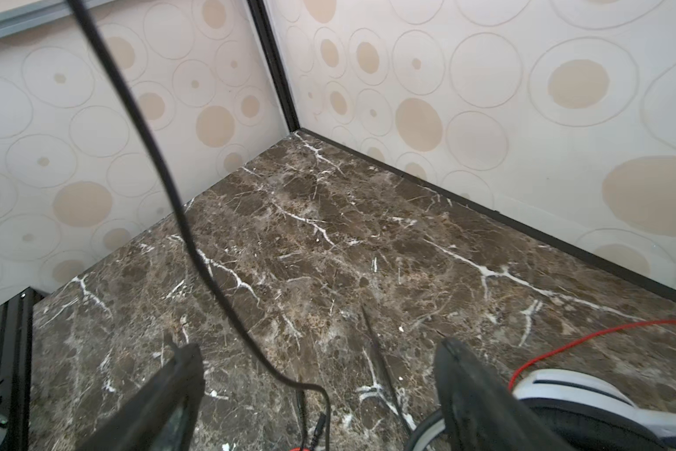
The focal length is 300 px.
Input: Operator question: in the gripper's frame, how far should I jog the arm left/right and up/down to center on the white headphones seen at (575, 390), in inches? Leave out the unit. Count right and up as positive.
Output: [8.3, -6.3]
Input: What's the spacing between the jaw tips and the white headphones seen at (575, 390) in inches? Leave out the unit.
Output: 10.9
